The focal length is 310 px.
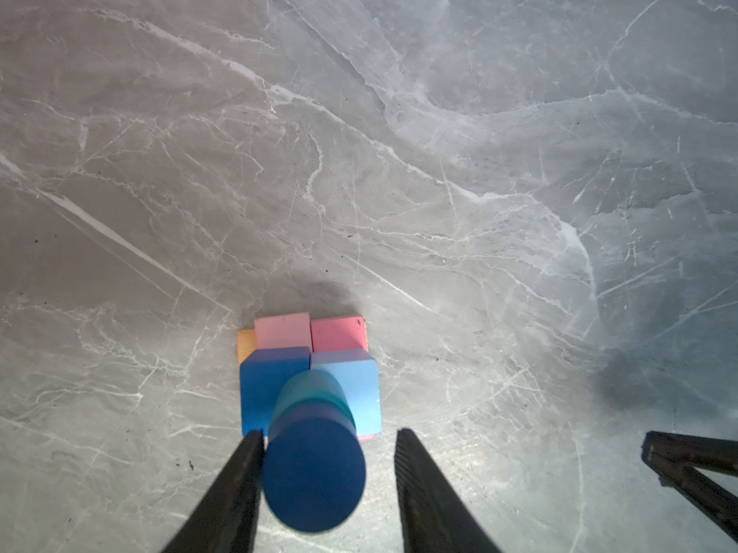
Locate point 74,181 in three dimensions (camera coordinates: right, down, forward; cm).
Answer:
(-18.1, -5.5, 16.8)

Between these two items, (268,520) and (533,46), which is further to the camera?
(533,46)

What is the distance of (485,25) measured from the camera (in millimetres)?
227

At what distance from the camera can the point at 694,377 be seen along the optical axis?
0.24 meters

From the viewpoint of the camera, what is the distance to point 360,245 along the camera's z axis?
0.20m

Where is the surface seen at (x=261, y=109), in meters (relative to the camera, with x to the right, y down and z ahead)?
(-0.071, -0.102, 0.193)

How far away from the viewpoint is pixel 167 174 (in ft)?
0.59

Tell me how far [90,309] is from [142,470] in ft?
0.31

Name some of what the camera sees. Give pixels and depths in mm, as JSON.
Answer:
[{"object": "dark-blue cube", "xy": [264, 387], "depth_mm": 128}, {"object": "teal cylinder", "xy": [311, 387], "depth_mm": 108}, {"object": "dark-blue cylinder", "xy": [313, 478], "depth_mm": 86}, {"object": "light-blue cube", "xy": [361, 383], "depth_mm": 136}]

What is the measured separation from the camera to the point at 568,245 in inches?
9.01

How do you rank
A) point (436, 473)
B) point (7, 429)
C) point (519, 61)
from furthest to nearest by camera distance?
point (519, 61) → point (7, 429) → point (436, 473)

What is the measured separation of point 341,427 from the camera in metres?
0.09

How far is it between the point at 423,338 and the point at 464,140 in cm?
12.7

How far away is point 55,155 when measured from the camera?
0.17 metres

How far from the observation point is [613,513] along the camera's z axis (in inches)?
8.83

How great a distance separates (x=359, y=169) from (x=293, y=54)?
84mm

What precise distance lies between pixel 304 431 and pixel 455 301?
14.6 centimetres

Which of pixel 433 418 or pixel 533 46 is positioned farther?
pixel 533 46
